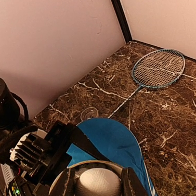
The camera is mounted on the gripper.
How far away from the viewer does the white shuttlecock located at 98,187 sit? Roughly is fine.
roughly 8 cm
